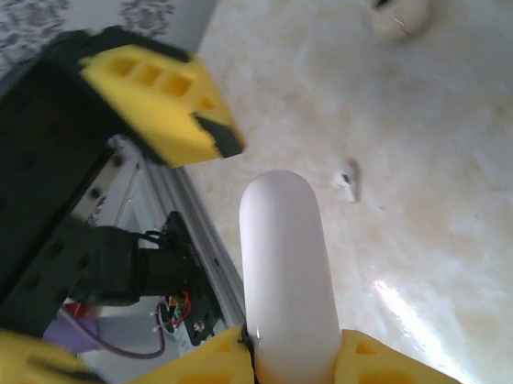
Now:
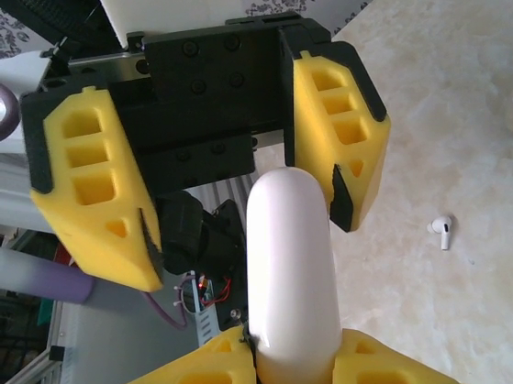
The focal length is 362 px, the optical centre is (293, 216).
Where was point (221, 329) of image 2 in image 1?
[194, 343]
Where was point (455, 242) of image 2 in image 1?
[363, 190]
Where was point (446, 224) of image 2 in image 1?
[345, 175]
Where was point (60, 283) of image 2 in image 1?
[65, 338]
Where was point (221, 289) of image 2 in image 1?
[183, 304]
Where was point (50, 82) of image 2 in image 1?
moved
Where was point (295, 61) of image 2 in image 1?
moved
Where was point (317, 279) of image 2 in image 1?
moved
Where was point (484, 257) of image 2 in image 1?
[391, 199]
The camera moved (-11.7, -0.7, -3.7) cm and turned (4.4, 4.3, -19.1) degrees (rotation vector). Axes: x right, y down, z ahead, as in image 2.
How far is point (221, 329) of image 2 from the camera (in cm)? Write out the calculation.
In image 1: (194, 343)
Lens distortion: small
With the camera's turn undone = (194, 343) rotated by (-4.4, -4.3, 19.1) degrees = (118, 332)
Shift in x = 118 − 221 = -103 px
Pixels from centre = 118 − 293 = -175 px
Depth = (focal length × move right − pixels from centre × move ahead) / shift = (362 × (-11.7) − (-175) × (-3.7)) / (-103) = (-4235.4 − 647.5) / (-103) = -4882.9 / (-103) = 47.4 cm
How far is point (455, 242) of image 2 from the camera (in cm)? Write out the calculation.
In image 1: (363, 190)
Lens distortion: small
With the camera's turn undone = (363, 190) rotated by (-4.4, -4.3, 19.1) degrees = (336, 237)
Shift in x = 336 − 455 = -119 px
Pixels from centre = 336 − 293 = 43 px
Depth = (focal length × move right − pixels from centre × move ahead) / shift = (362 × (-11.7) − 43 × (-3.7)) / (-119) = (-4235.4 − (-159.1)) / (-119) = -4076.3 / (-119) = 34.3 cm
